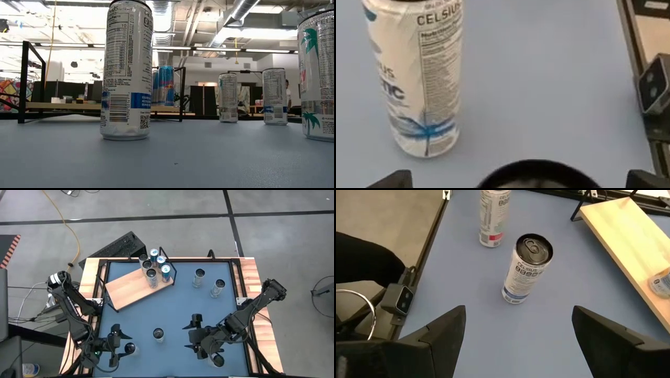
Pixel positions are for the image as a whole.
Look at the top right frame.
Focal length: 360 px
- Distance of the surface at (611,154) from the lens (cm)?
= 33
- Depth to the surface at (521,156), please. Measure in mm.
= 315
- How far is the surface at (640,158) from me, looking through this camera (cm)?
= 33
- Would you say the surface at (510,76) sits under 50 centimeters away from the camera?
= Yes
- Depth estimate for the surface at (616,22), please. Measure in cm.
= 48
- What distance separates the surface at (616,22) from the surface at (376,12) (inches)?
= 14
